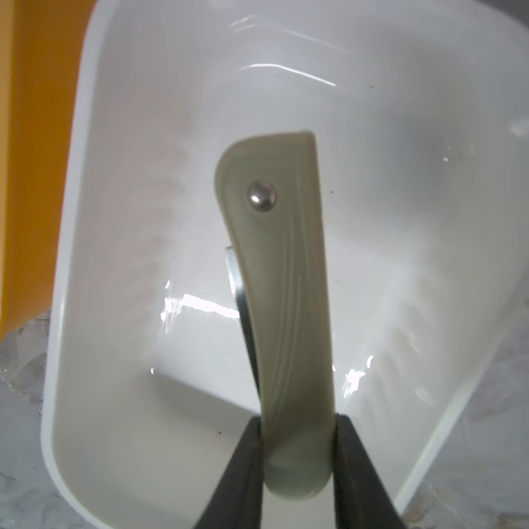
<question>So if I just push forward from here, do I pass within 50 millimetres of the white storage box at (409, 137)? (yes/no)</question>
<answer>no</answer>
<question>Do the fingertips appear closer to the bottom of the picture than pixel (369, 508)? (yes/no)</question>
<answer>no</answer>
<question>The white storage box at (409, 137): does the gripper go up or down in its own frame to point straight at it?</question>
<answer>up</answer>
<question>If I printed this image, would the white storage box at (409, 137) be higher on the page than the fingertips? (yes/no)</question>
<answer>yes</answer>
